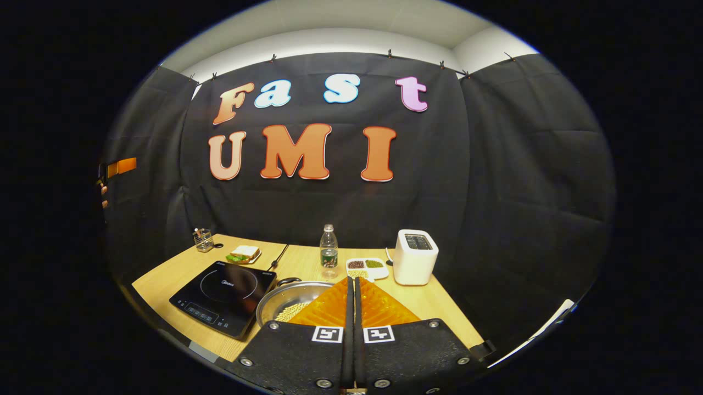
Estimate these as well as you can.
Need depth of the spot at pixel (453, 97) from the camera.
29.7in.
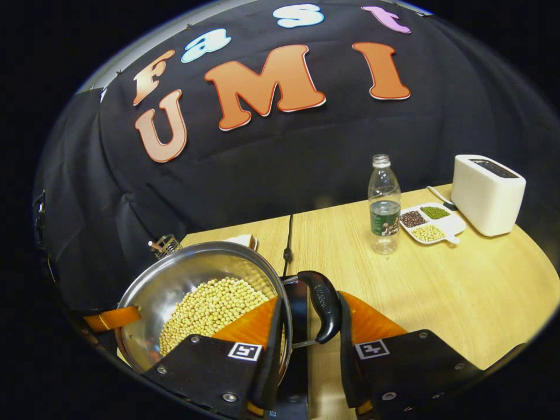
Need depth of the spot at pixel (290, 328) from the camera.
4.3in.
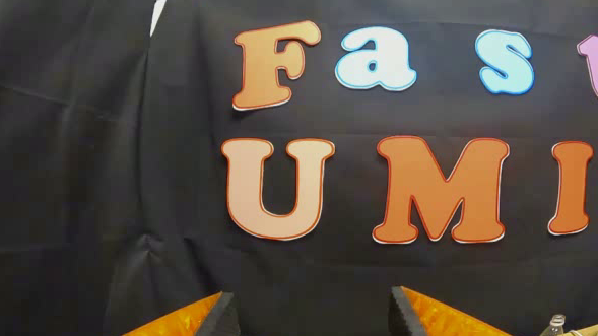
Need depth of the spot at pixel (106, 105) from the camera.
31.0in.
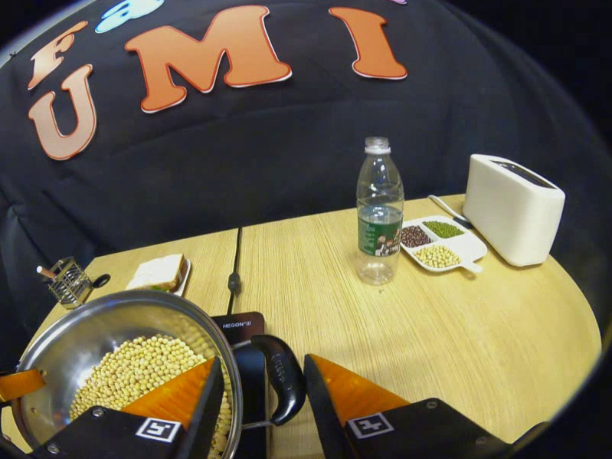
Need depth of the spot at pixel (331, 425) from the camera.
2.7in.
